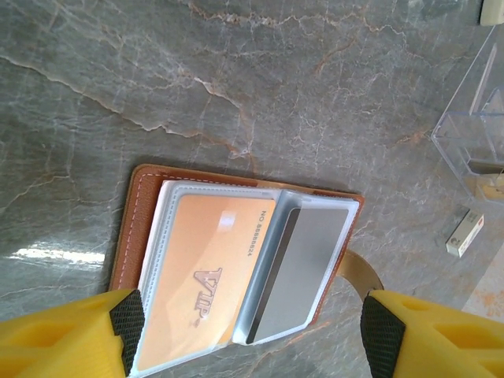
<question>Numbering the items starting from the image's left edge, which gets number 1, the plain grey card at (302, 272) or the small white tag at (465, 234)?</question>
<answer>the plain grey card</answer>
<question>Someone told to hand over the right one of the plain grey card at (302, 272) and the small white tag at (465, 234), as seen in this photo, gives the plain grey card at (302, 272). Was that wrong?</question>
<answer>yes</answer>
